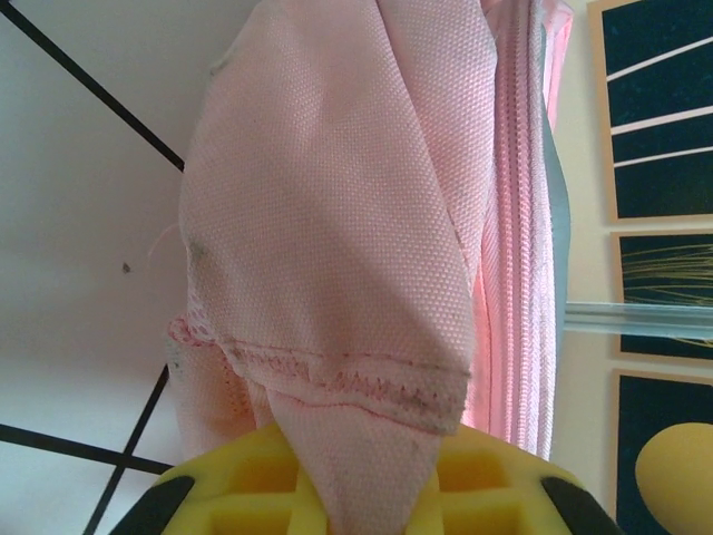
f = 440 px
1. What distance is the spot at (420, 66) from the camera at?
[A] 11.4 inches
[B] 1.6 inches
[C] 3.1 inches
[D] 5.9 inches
[C]
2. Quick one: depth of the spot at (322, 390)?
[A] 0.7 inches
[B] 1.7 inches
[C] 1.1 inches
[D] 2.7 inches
[D]
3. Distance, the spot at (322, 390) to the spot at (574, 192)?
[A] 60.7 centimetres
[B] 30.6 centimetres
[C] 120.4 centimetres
[A]
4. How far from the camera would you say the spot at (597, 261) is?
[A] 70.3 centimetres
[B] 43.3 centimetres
[A]
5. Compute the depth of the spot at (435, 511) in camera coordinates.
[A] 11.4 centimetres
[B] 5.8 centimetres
[B]
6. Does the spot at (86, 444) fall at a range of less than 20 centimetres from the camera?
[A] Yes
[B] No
[A]
